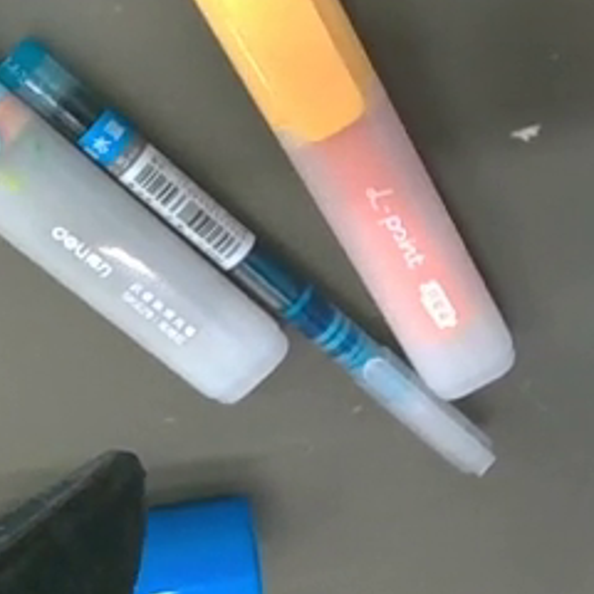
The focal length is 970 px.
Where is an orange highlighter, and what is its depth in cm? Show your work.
Pixel: (342, 137)
Endpoints: (301, 172), (396, 114)
Span in the image = √((396 − 301)² + (172 − 114)²) = 111 px
Actual span ≈ 2.2 cm
Distance = focal length × actual span ÷ span in the image = 970 × 2.2 ÷ 111 = 19.2 cm
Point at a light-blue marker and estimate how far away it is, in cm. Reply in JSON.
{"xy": [11, 174], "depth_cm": 18.3}
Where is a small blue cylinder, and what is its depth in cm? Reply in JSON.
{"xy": [199, 565], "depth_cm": 22.6}
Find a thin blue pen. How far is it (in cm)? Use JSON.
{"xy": [236, 248], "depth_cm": 20.6}
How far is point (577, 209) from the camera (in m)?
0.227
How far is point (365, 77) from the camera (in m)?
0.189
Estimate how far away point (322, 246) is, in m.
0.219
